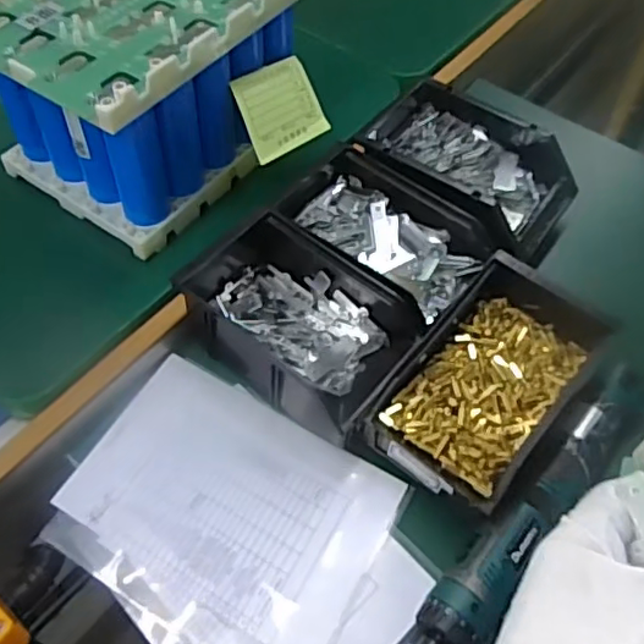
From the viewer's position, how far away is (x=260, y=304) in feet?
1.853

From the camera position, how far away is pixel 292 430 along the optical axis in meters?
0.531

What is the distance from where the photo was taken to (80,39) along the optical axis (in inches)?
19.14

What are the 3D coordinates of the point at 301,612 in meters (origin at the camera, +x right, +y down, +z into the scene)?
(-0.014, 0.189, 0.460)

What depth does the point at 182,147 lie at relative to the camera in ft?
1.793

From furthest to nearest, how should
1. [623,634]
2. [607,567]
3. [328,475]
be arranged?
[328,475] → [607,567] → [623,634]

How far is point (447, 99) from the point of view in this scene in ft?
2.181

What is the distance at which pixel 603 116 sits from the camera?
4.546ft

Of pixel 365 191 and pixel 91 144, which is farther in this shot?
pixel 365 191

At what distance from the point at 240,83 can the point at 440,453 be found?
326mm

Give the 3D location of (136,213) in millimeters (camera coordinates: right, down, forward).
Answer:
(-152, -89, 557)

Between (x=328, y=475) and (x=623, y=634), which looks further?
(x=328, y=475)

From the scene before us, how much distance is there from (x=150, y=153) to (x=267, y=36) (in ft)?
0.476

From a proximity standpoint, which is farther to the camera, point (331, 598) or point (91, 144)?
point (91, 144)

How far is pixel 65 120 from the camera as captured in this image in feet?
1.682

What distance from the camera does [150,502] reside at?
19.50 inches

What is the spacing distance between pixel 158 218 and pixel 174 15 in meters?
0.158

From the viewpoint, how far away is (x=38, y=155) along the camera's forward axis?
586 mm

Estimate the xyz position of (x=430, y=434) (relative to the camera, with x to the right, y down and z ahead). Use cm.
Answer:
(7.6, 7.8, 49.4)

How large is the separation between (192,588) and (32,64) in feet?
1.242

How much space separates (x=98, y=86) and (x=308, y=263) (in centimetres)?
20.6

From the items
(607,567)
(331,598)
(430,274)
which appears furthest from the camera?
(430,274)

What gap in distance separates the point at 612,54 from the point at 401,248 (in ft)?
3.356
